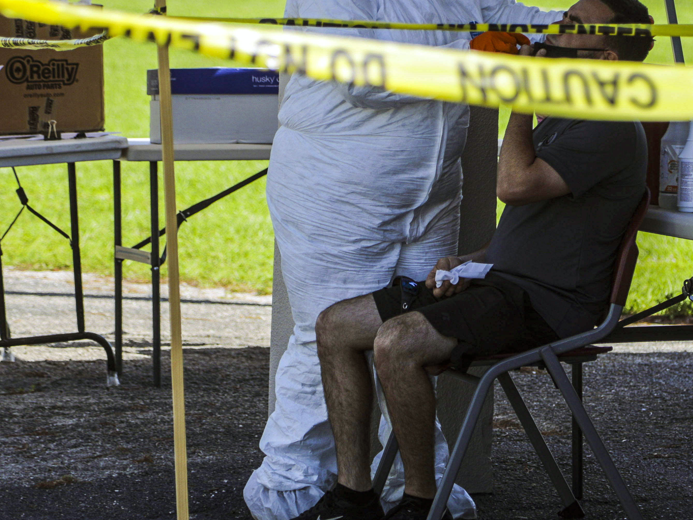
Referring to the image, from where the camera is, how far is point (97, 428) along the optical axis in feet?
37.3

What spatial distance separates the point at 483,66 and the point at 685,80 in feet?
0.91

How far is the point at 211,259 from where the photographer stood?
61.2 ft

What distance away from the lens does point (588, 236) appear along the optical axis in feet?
28.6

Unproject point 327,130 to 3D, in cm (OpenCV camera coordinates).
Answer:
(-5, -33, 873)

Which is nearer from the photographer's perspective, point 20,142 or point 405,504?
point 405,504

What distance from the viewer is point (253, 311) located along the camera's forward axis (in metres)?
16.1

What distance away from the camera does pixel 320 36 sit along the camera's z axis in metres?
5.22

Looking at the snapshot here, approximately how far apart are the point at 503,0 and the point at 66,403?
3417mm

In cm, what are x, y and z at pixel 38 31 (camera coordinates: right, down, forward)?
(-116, -86, 1295)

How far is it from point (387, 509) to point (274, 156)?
3.27ft

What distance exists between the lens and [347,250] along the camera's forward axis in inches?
348

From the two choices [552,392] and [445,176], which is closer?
[445,176]

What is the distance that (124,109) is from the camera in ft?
112

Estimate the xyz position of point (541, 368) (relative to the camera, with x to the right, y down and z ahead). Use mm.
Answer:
(743, 415, 13041)

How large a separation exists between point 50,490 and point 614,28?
2.38 m

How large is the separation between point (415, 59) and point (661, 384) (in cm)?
871

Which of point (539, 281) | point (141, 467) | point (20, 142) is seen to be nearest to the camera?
point (539, 281)

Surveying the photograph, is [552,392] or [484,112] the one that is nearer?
[484,112]

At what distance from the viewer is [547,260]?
344 inches

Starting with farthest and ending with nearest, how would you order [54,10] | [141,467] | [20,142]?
[20,142] > [141,467] > [54,10]

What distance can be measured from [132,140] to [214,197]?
40cm

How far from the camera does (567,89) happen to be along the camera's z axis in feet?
14.7
